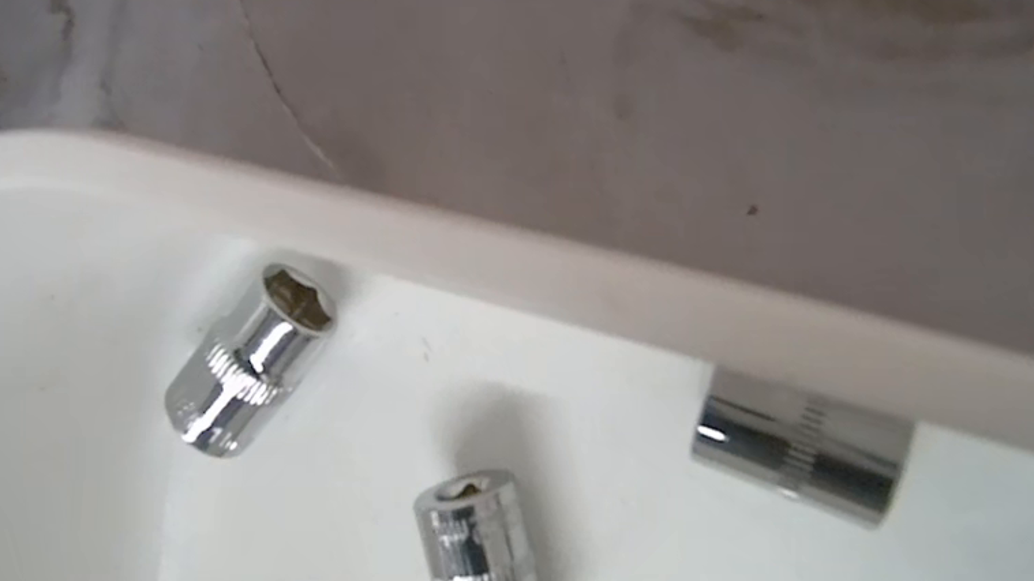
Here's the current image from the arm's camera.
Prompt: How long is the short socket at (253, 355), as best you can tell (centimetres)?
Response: 3.2 cm

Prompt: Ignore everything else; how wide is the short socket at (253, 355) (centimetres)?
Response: 1.6 cm

